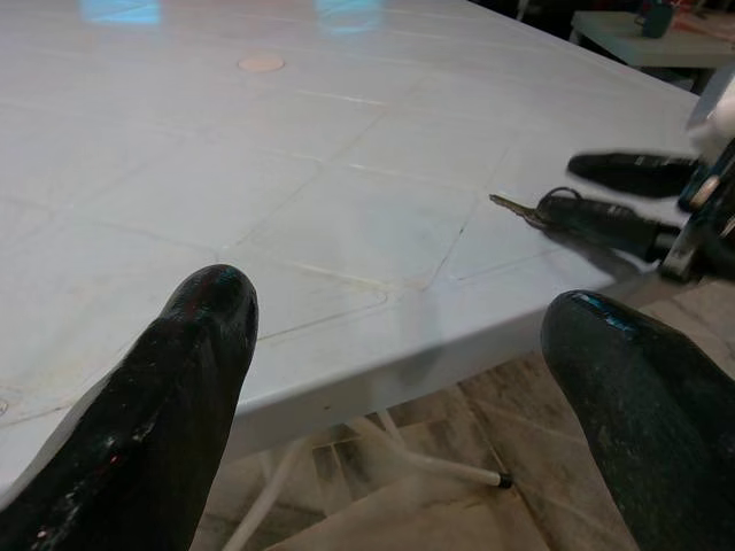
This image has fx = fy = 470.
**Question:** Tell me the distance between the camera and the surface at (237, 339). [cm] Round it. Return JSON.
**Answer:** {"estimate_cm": 9}

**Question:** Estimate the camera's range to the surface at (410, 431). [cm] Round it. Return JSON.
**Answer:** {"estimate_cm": 94}

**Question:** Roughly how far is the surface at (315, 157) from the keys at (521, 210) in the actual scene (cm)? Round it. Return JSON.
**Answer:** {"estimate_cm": 15}

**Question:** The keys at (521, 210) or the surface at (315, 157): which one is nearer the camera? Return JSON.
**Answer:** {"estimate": "keys at (521, 210)"}

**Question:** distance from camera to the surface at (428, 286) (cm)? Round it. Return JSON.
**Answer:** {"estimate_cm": 25}

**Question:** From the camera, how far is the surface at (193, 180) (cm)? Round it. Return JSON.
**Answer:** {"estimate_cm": 32}

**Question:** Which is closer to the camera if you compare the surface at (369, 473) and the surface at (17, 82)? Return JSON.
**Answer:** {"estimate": "surface at (17, 82)"}

